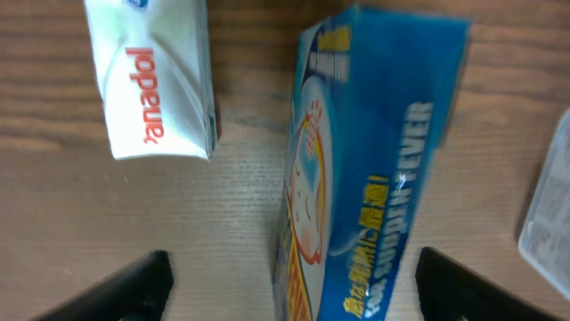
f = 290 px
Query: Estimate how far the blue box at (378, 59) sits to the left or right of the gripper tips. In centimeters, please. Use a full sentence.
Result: With respect to the gripper tips, the lateral displacement of the blue box at (378, 59) is 1.9 centimeters to the right.
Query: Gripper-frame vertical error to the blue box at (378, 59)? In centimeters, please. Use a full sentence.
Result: The up/down move of the end effector in its own frame that lines it up with the blue box at (378, 59) is 6.5 centimeters up.
